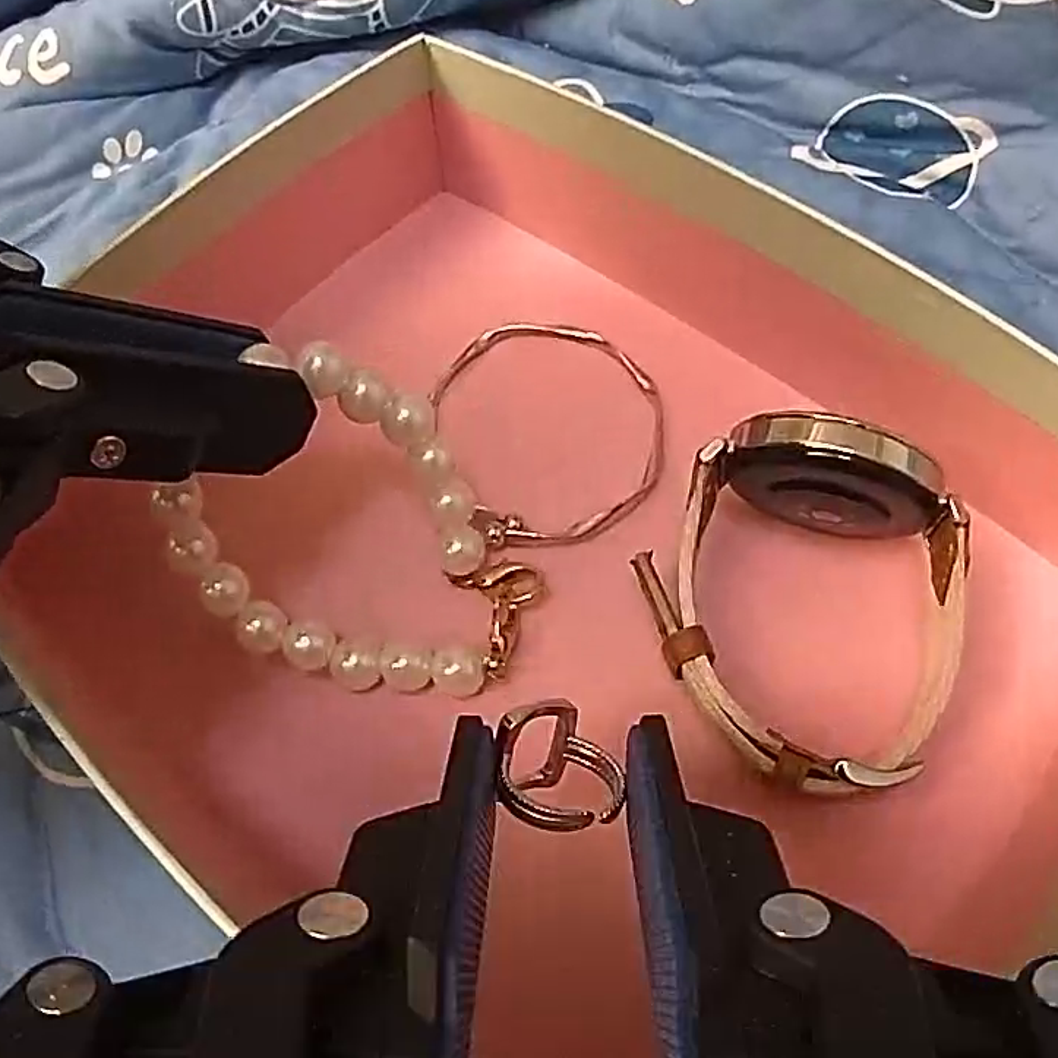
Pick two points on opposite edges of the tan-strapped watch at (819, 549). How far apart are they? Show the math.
Physical size ≈ 5.8 cm
Opposite edges: (744, 757), (865, 424)
Apparent size = √((865 - 744)² + (757 - 424)²) = 354 px
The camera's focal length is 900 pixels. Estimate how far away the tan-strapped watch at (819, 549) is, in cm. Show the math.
Depth = focal length × physical size / apparent size = 900 × 5.8 / 354 = 14.7 cm
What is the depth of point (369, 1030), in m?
0.068
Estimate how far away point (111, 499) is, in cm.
18.1
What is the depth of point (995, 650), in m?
0.160
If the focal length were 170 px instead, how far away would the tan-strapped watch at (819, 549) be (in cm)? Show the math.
Depth = focal length × physical size / apparent size = 170 × 5.8 / 354 = 2.8 cm
